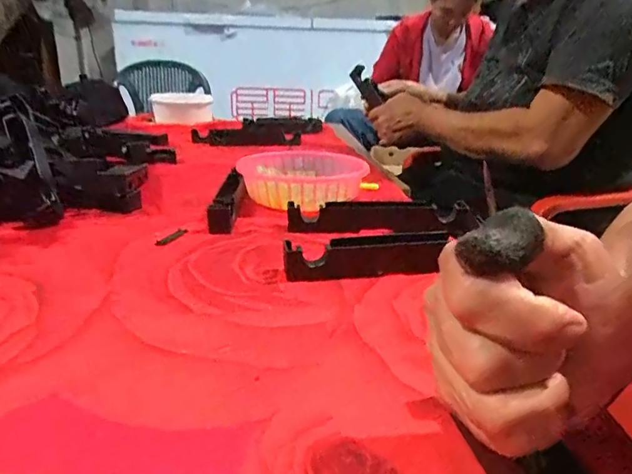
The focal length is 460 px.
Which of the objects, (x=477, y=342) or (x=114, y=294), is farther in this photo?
(x=114, y=294)

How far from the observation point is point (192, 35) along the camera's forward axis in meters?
2.27

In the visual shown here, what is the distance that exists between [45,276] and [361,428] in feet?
0.97

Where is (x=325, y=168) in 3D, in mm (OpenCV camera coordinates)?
(12, -94, 633)

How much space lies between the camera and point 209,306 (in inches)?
13.51

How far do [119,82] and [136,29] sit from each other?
1.294 feet

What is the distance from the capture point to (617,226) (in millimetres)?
312

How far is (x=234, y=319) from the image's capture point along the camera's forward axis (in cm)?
32.7

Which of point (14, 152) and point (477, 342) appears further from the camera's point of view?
point (14, 152)

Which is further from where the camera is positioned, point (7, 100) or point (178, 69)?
point (178, 69)

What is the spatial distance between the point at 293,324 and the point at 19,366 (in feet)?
0.55

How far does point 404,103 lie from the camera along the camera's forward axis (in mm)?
880

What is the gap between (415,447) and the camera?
0.743 feet

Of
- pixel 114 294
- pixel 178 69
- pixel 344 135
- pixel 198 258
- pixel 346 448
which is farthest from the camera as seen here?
pixel 178 69

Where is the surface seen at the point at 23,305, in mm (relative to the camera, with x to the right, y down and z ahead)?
(-216, 51, 339)

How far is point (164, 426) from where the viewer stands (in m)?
0.23

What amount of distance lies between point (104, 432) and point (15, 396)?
2.39 inches

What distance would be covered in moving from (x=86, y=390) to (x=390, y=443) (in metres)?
0.17

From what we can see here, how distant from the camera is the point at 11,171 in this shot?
0.47 metres

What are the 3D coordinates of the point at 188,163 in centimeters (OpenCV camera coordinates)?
(-23.1, -13.3, 83.0)

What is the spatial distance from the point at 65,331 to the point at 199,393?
0.12m

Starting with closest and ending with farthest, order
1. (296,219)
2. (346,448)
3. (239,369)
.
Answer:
(346,448)
(239,369)
(296,219)

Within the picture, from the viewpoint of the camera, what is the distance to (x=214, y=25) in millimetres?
2234
